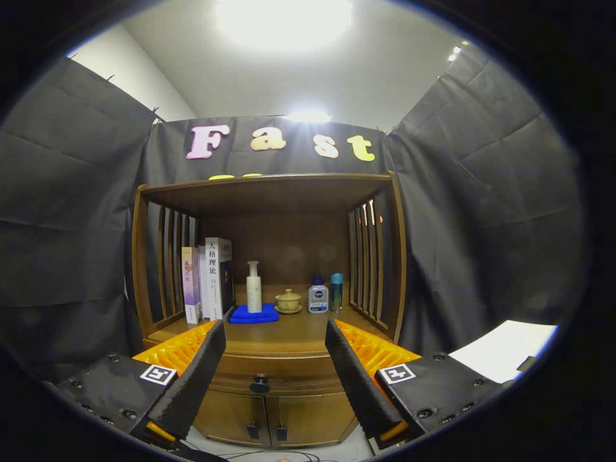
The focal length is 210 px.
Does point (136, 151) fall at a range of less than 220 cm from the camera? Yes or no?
Yes.
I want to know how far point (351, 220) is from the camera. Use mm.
Approximately 706 mm.
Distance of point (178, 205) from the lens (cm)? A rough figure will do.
Approximately 48 cm.
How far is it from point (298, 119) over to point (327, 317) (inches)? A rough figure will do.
Approximately 66 in.
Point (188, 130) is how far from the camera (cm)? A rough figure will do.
Approximately 119 cm.
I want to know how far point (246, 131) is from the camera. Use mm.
Approximately 1322 mm.
